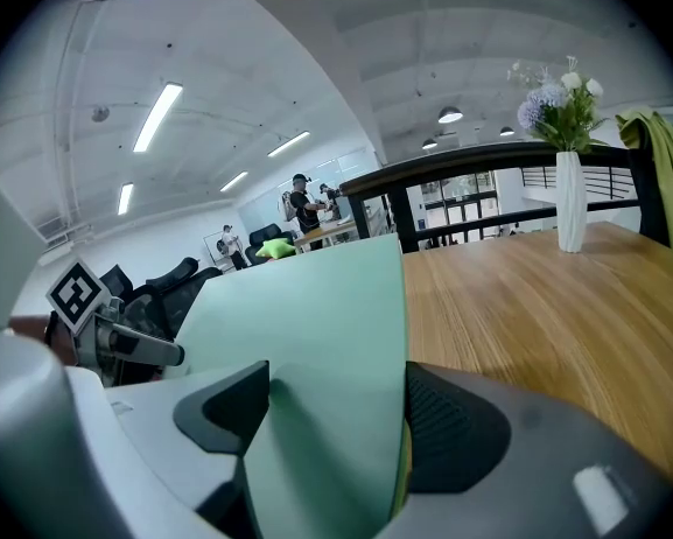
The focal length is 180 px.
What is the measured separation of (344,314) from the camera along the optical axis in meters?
0.101

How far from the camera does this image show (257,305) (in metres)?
0.131

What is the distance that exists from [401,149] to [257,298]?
7793 millimetres

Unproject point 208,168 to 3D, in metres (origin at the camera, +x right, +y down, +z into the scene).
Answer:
(-3.838, -3.044, 4.226)

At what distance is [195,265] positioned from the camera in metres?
0.969

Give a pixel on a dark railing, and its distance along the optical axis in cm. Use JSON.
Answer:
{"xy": [481, 161], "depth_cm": 39.3}

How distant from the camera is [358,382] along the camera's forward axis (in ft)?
0.243

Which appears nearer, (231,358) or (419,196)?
(231,358)

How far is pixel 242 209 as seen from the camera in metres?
6.036

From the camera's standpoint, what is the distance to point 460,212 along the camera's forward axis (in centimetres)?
683.4

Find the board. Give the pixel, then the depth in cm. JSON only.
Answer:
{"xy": [315, 321], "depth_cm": 10.5}

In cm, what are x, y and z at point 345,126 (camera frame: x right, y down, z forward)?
(24.5, -403.3, 421.3)

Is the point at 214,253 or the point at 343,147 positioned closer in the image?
the point at 343,147

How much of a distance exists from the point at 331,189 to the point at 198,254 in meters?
4.604

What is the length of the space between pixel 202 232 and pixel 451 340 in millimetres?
6780

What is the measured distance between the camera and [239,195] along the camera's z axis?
5.828m

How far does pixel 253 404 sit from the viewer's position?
0.215ft

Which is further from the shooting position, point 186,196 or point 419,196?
point 419,196

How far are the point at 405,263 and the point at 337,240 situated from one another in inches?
179.65
